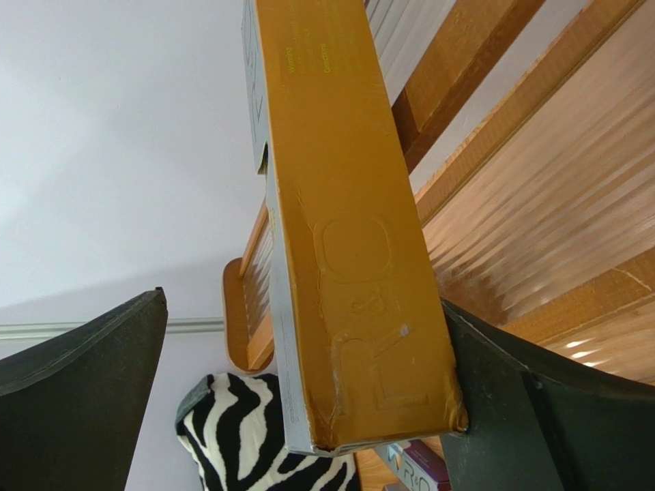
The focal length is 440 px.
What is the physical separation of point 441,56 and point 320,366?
0.309 feet

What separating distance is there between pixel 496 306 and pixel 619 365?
13.9 cm

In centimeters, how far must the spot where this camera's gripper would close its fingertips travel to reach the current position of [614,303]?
17.2

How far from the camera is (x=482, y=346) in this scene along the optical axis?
9.6 cm

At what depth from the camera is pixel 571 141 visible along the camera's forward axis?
41.7 cm

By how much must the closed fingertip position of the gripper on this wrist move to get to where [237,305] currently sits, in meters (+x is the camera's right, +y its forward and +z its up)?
(-0.068, 0.242, -0.037)

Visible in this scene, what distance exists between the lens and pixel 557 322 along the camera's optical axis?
0.255 meters

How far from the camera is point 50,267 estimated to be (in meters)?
0.703

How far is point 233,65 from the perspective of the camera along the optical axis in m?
0.409

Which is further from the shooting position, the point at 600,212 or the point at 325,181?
the point at 600,212

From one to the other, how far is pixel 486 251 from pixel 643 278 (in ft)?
1.019

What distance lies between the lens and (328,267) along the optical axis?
0.365 feet

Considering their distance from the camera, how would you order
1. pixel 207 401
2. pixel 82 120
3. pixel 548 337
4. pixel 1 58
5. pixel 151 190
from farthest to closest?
pixel 207 401 → pixel 151 190 → pixel 82 120 → pixel 1 58 → pixel 548 337

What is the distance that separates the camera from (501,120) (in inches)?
11.47

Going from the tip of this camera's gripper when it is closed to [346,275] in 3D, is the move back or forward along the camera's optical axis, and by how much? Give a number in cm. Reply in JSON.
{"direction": "back", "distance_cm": 3.8}

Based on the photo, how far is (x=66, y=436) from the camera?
0.078 metres

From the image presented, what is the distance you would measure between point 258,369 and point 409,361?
28.7cm

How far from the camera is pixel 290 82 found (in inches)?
5.04

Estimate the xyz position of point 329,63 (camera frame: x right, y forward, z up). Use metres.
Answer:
(0.001, 0.133, 0.055)

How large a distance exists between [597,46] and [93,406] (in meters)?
0.276

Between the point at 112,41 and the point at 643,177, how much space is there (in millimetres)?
447

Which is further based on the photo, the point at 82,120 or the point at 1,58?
the point at 82,120

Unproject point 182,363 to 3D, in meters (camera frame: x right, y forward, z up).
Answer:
(-0.349, 1.031, -0.285)

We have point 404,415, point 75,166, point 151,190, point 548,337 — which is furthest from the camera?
point 151,190

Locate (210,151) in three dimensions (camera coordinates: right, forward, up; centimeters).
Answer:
(-13.9, 51.1, 11.2)

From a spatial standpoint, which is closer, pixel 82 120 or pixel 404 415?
pixel 404 415

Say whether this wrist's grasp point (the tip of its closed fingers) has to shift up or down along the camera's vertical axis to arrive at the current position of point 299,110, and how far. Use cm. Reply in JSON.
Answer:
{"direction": "up", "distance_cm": 5.5}
